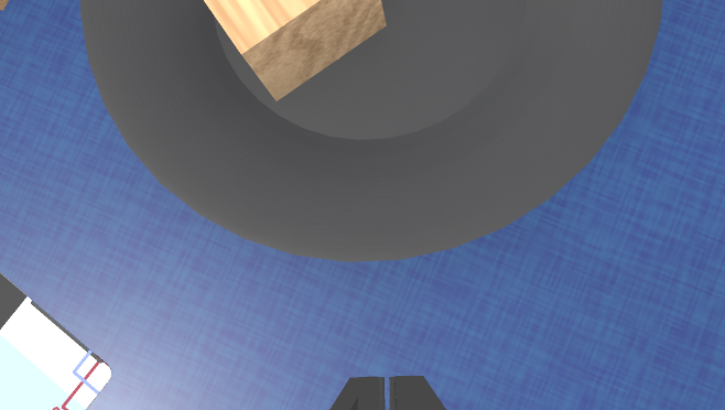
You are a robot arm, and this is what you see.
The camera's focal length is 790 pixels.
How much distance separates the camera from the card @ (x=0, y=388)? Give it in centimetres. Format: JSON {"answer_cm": 24.4}
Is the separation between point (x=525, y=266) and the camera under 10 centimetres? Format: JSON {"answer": false}
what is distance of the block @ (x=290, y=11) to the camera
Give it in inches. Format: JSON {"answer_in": 8.1}
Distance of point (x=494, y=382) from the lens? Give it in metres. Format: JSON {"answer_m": 0.228}
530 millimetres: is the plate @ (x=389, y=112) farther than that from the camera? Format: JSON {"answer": false}
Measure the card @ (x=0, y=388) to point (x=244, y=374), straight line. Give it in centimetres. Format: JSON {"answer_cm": 7.5}
